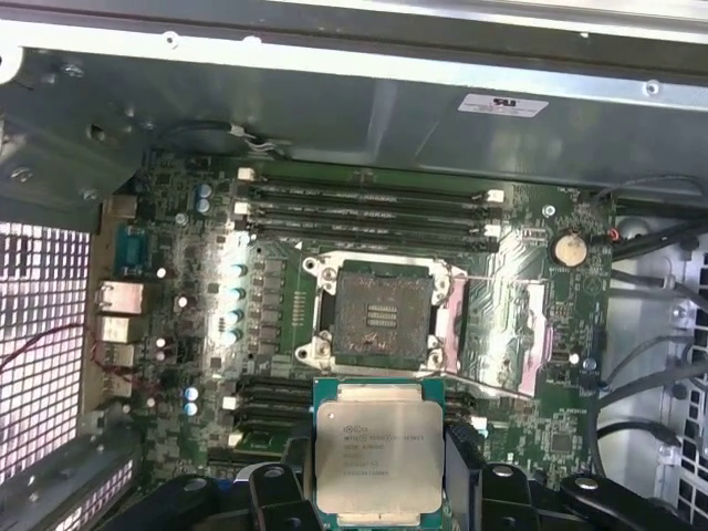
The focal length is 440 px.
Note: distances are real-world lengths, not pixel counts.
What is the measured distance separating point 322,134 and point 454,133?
69 millimetres

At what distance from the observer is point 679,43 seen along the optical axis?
0.12 m

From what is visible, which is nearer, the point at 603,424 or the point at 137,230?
the point at 137,230

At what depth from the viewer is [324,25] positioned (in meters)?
0.12

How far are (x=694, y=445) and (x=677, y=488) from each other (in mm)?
34

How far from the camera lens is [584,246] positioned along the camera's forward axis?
27.1 cm

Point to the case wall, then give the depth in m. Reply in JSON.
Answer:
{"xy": [333, 100], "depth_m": 0.174}

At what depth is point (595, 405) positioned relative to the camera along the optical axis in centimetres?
26.2

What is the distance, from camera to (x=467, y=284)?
276mm

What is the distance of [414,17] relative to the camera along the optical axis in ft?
0.40

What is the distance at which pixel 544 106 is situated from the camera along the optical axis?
0.16 m

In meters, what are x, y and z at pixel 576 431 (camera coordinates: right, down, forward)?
(0.144, 0.103, 0.279)

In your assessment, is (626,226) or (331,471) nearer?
(331,471)

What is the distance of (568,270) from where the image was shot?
0.909 ft

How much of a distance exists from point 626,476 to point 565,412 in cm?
7.1

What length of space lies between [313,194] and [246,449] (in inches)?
6.38

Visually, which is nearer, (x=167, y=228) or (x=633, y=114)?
(x=633, y=114)

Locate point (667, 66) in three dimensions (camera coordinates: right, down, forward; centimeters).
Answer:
(9.1, -5.9, 12.4)
